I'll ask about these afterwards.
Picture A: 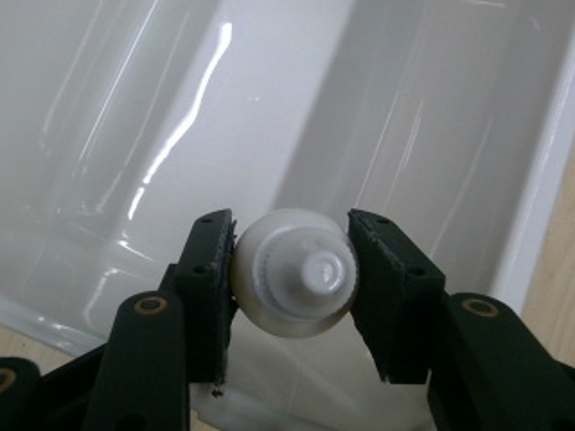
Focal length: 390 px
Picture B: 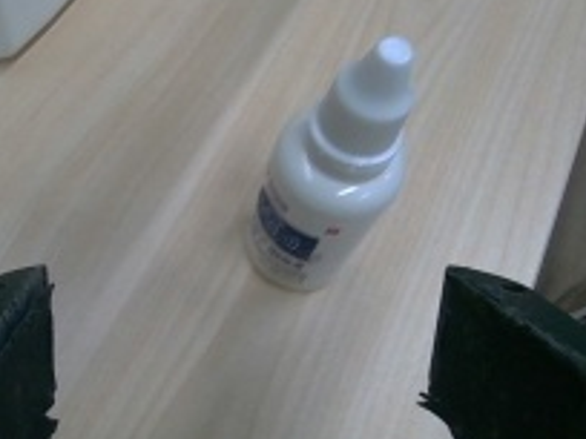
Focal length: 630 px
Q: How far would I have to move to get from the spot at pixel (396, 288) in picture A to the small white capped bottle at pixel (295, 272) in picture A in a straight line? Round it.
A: 2 centimeters
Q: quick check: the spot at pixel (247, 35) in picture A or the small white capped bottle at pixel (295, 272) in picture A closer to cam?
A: the small white capped bottle at pixel (295, 272) in picture A
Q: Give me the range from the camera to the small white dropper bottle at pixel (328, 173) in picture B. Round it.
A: 14 centimeters
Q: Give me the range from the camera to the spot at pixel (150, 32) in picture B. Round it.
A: 22 centimeters
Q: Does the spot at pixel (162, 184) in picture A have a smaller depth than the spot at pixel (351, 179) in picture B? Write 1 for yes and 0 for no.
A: 0
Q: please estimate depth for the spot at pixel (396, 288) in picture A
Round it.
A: 8 centimeters
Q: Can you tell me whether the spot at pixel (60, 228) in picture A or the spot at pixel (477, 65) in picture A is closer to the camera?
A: the spot at pixel (60, 228) in picture A
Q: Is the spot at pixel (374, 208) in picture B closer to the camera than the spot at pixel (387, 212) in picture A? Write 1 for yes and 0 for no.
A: 1
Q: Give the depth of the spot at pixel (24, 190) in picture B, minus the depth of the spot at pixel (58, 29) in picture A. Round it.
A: -3 centimeters
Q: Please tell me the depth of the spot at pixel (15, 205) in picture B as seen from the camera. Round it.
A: 18 centimeters
